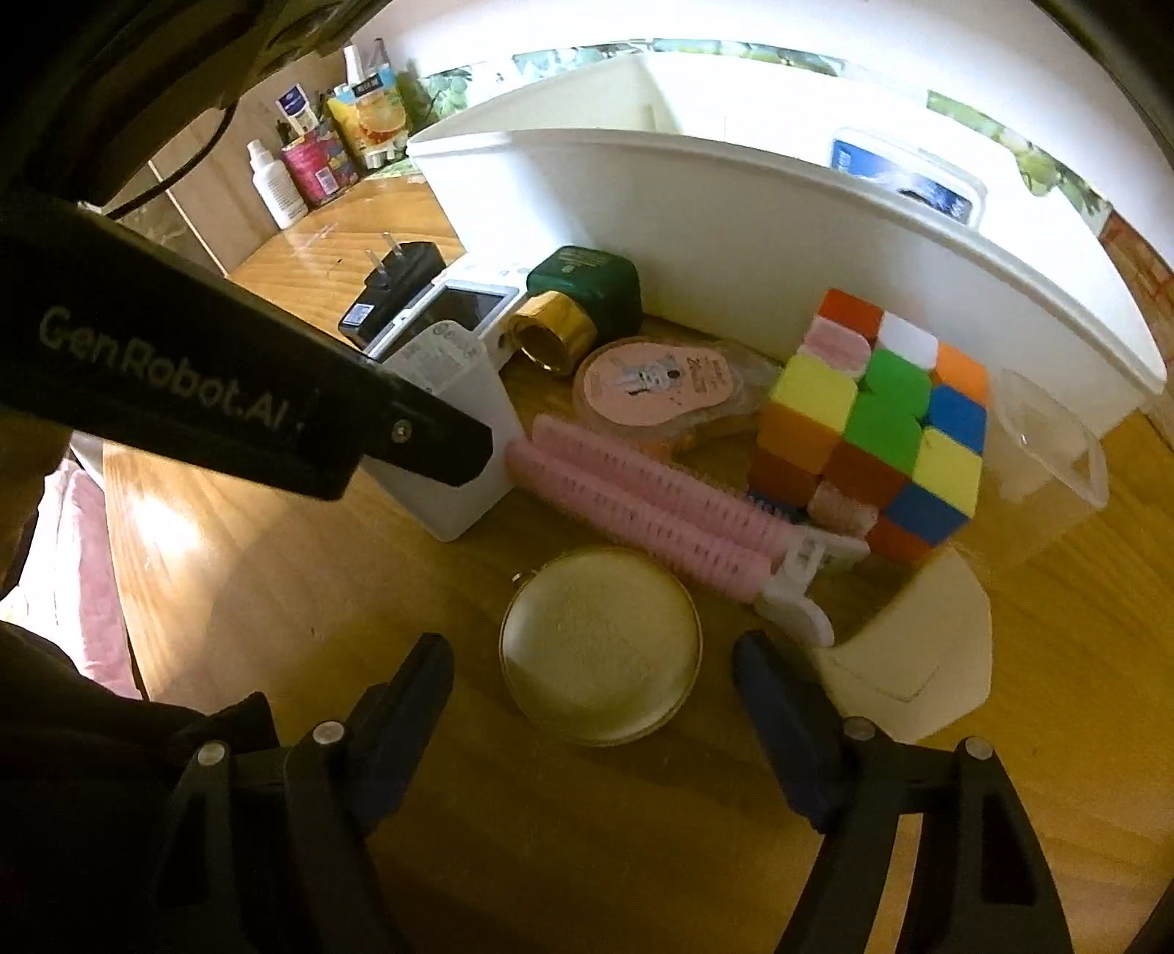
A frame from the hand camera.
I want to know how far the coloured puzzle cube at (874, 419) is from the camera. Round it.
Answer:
approximately 0.10 m
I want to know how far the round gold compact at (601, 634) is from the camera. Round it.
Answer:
approximately 0.11 m
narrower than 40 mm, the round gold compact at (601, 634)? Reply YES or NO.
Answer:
NO
